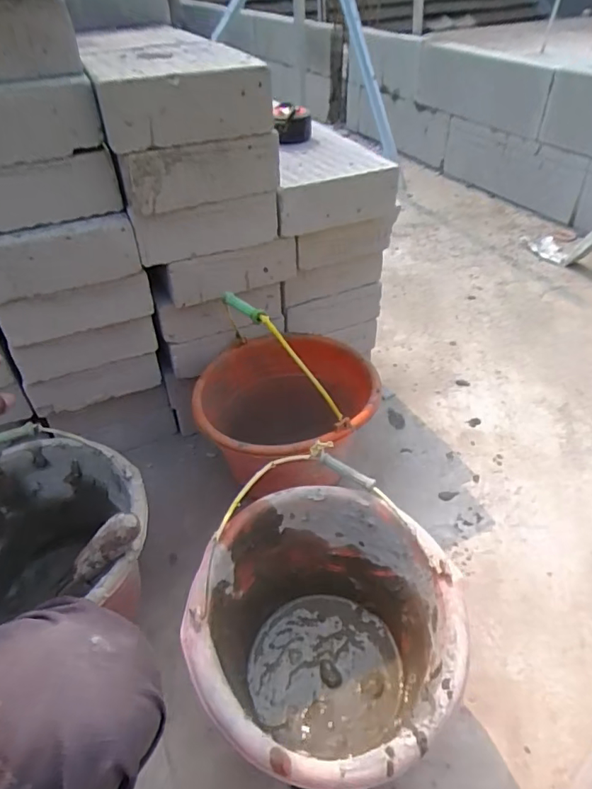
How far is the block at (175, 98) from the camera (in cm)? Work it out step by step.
Edges: (85, 72), (269, 72)
Actual size ≈ 24.8 cm
Size in pixels = 269 - 85 = 184 px
Focal length ≈ 520 px
Distance from the camera = focal length * actual size / size in pixels = 520 * 24.8 / 184 = 70.1 cm
